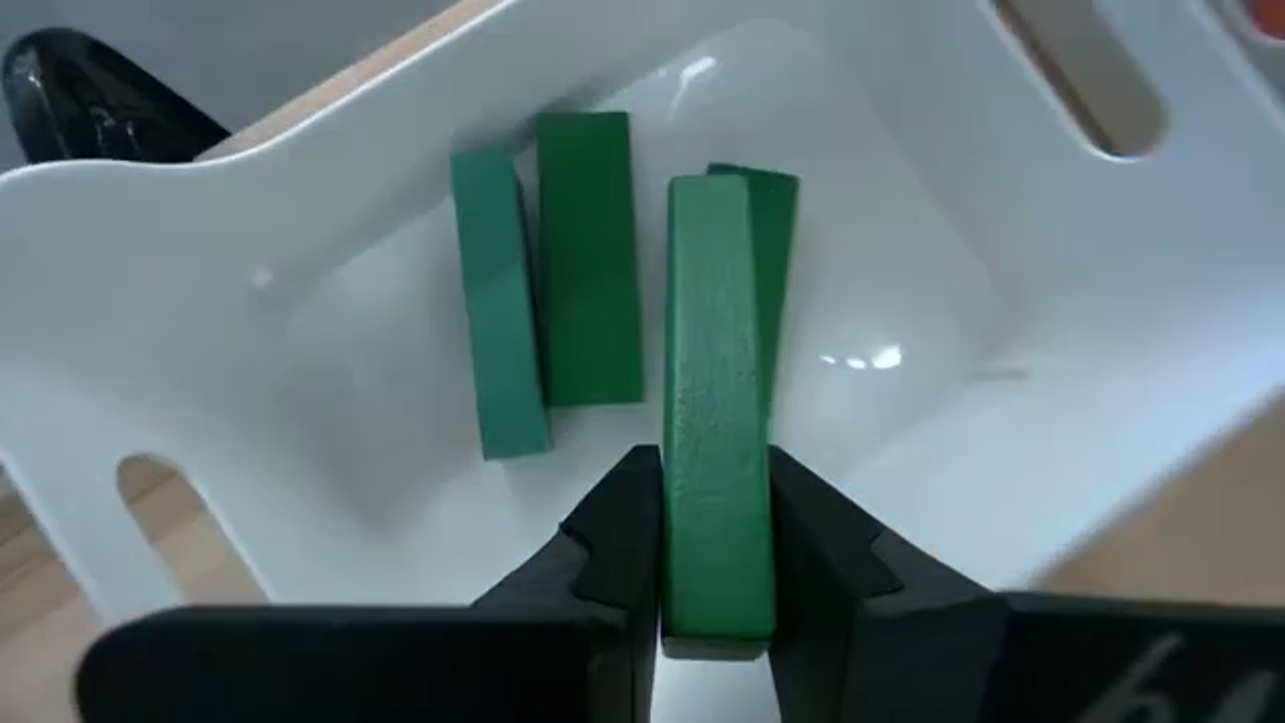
The vertical direction in the picture that takes the green bar block at column 719, row 579 to the white tray at column 1033, row 342 is up.
The horizontal direction the white tray at column 1033, row 342 must move in the image to reach the green bar block at column 719, row 579 is left.
toward the green bar block at column 719, row 579, the camera-relative depth direction for the white tray at column 1033, row 342: closer
